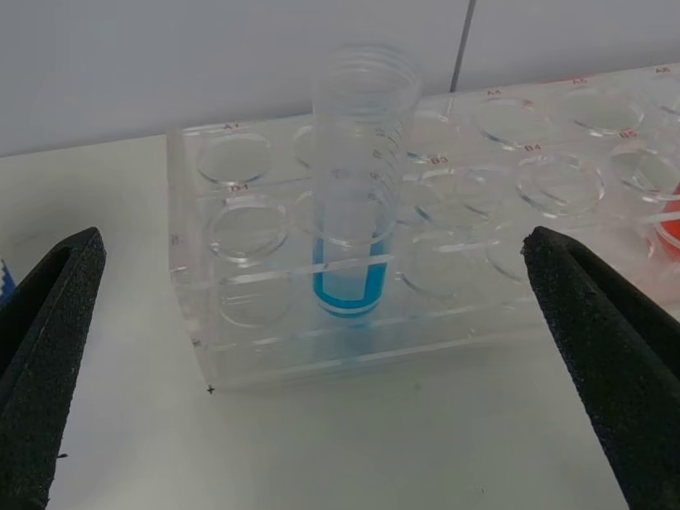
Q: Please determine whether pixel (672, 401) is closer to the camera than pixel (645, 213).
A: yes
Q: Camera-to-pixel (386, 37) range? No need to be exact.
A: approx. 320 millimeters
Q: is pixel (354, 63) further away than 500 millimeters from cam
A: no
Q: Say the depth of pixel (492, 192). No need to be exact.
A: approx. 205 millimeters
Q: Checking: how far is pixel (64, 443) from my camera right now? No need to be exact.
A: approx. 214 millimeters
